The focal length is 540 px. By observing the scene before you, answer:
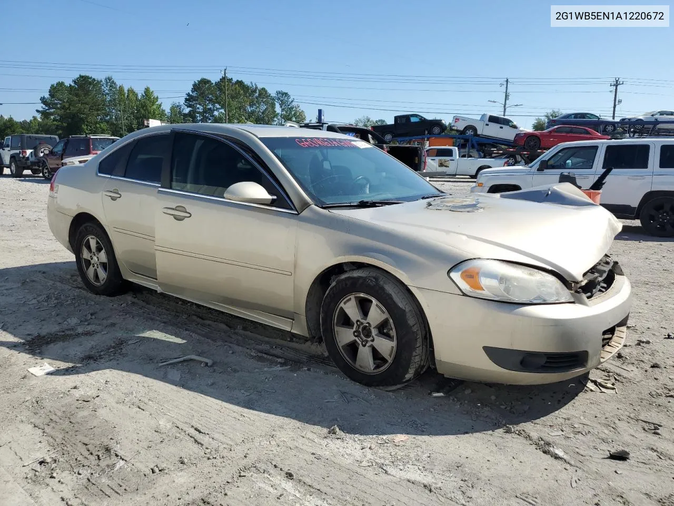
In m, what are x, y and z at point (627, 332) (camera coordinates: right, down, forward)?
(2.37, 0.65, 4.39)

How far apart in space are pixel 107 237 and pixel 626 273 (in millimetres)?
5910

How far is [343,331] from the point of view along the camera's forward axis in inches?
134

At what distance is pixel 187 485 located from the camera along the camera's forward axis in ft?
7.96

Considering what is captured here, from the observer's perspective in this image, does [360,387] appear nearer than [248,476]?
No

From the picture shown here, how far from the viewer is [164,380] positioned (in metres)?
3.54

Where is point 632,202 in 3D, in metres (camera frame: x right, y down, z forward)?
(5.50, -0.95, 10.05)

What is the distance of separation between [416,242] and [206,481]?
167 centimetres

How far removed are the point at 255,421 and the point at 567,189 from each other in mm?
3220

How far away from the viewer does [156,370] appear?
3678mm

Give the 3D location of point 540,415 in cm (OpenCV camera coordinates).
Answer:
(116, 93, 308)

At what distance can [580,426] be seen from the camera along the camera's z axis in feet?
9.70

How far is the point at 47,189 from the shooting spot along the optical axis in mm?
18703

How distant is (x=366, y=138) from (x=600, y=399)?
1173cm

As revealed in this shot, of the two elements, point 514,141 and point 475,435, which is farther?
point 514,141

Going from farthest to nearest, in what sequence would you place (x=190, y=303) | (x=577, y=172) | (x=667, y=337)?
1. (x=577, y=172)
2. (x=190, y=303)
3. (x=667, y=337)

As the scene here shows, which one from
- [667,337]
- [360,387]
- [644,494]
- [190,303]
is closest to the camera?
[644,494]

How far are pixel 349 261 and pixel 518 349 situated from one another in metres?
1.11

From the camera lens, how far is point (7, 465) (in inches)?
102

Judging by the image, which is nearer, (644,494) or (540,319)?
(644,494)

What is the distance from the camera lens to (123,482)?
247cm

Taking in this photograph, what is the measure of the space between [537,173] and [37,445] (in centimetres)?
974

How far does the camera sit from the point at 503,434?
2.89m
